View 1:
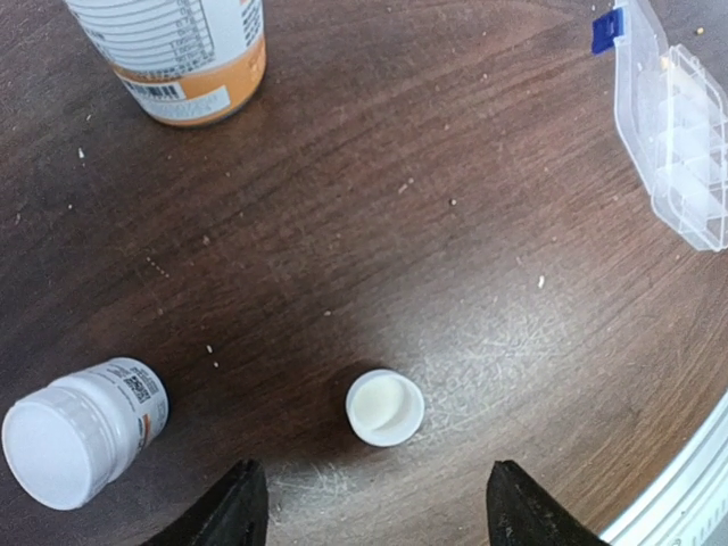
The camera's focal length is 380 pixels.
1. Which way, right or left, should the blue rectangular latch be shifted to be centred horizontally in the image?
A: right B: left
B
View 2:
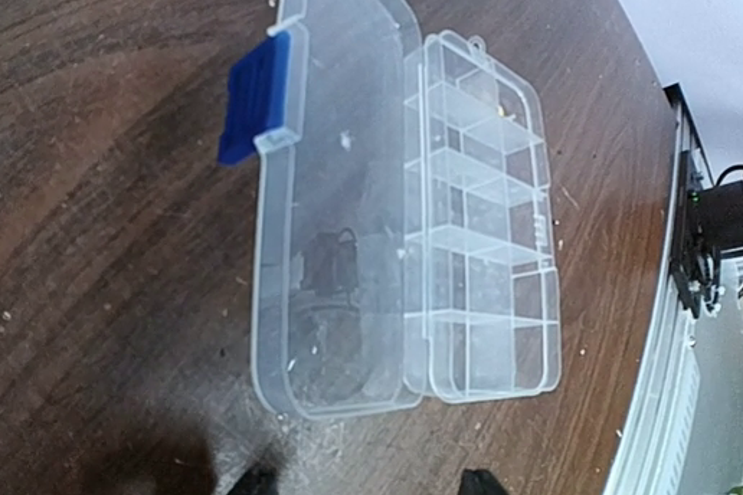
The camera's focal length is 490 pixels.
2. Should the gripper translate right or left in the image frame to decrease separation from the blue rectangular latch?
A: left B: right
A
